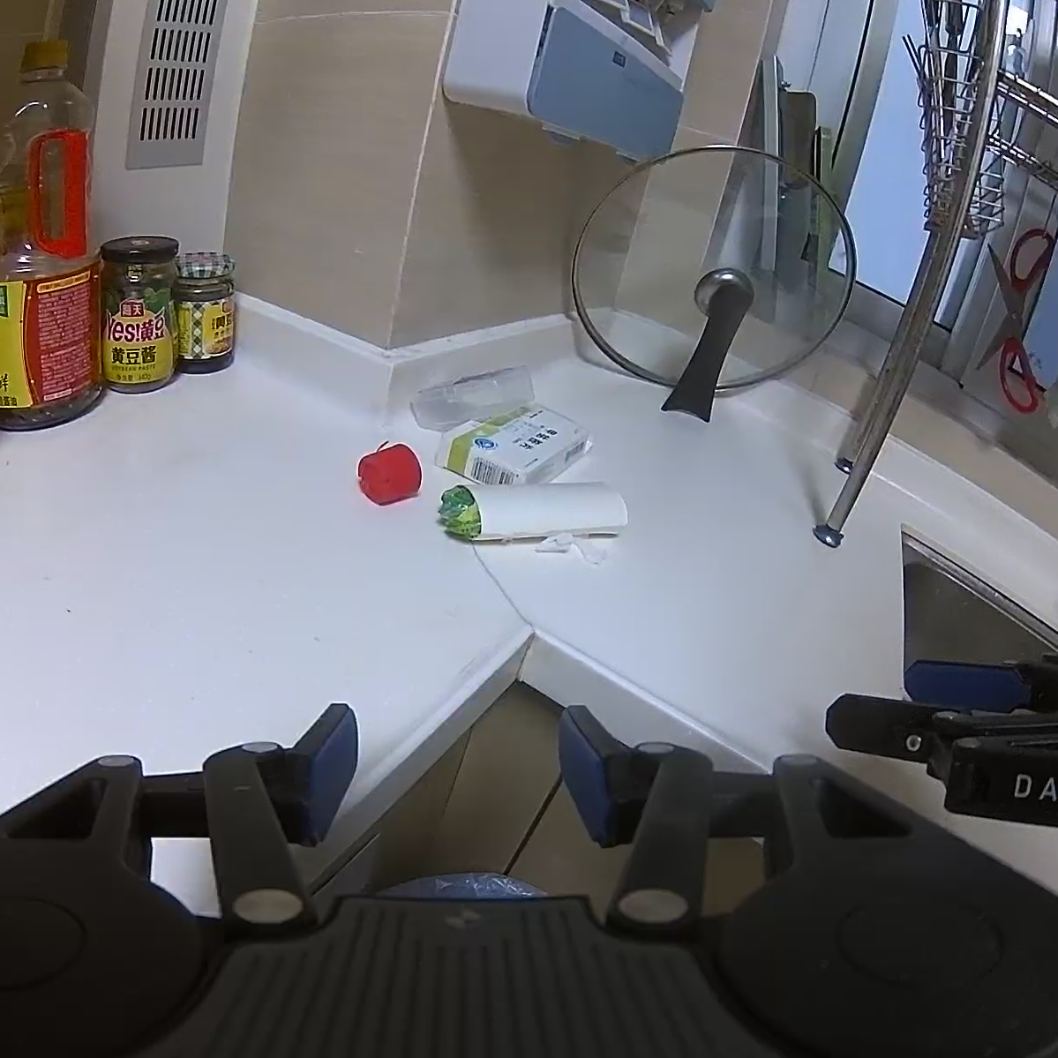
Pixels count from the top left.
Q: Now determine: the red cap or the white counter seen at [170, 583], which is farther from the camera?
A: The red cap.
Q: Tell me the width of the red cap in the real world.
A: About 4 centimetres.
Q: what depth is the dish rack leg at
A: About 45 centimetres.
